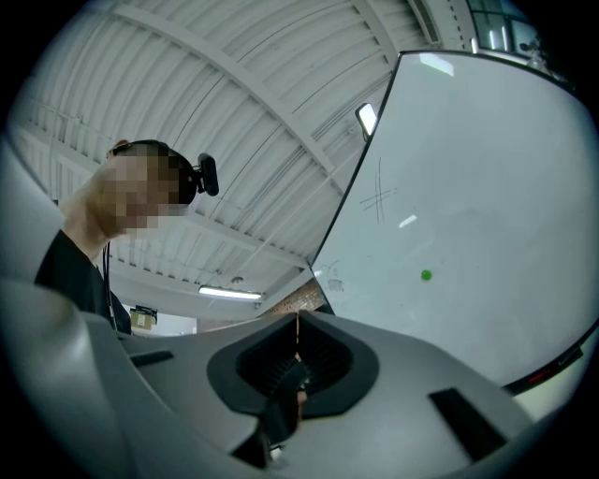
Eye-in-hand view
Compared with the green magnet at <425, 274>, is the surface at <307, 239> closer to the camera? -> No.
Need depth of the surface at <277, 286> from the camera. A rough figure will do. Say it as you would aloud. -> Three hundred forty-seven centimetres.
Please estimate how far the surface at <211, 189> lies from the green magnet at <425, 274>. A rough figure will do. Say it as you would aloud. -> Sixty-three centimetres.
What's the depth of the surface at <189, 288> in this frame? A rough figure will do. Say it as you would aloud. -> Two hundred thirty centimetres.
